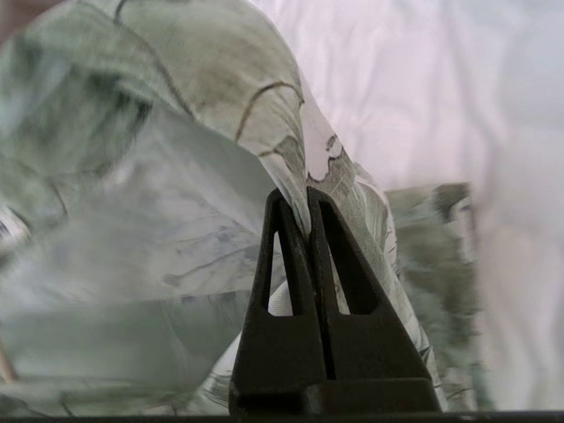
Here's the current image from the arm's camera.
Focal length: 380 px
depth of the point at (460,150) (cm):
26.3
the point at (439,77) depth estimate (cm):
27.9
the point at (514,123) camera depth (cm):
23.6
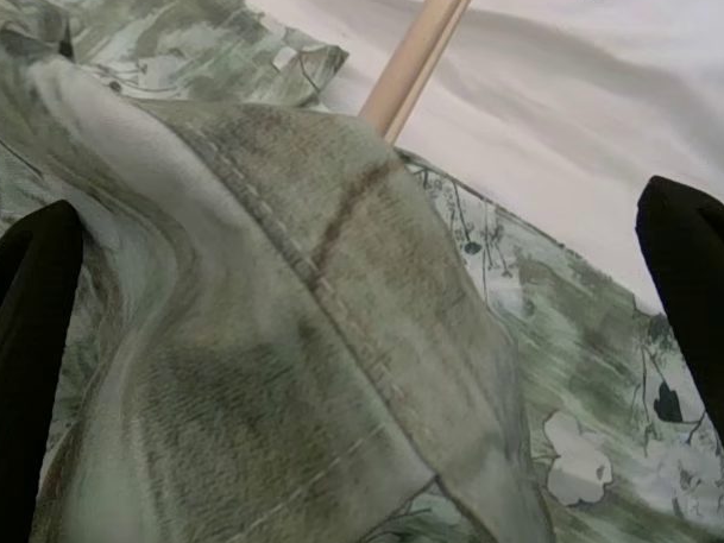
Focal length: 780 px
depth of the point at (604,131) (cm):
48.0
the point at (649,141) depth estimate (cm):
48.7
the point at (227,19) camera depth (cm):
43.6
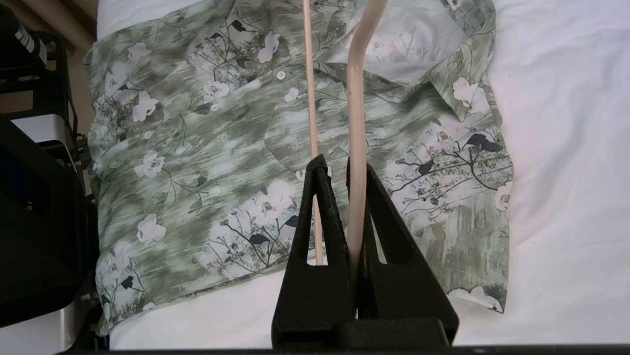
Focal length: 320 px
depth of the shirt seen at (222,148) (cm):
41.1
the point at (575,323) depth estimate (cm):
26.2
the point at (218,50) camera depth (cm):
47.3
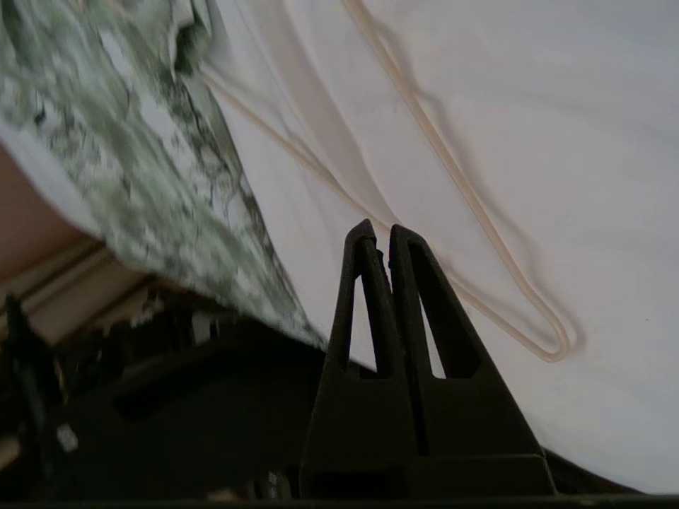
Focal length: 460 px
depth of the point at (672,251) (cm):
14.6
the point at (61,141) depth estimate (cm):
48.4
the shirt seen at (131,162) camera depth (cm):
40.4
